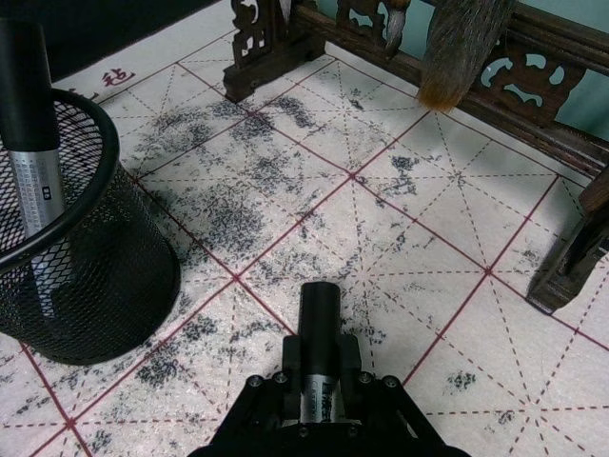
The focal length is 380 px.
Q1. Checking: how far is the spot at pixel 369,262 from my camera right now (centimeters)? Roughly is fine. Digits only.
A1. 21

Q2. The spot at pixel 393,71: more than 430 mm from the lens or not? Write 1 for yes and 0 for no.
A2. 0

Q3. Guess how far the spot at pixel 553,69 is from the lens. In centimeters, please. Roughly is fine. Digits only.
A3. 17

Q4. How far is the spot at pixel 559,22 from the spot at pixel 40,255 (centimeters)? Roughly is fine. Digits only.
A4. 22

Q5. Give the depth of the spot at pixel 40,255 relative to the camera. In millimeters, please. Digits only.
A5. 119

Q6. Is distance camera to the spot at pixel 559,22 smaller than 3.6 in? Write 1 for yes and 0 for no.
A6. 0

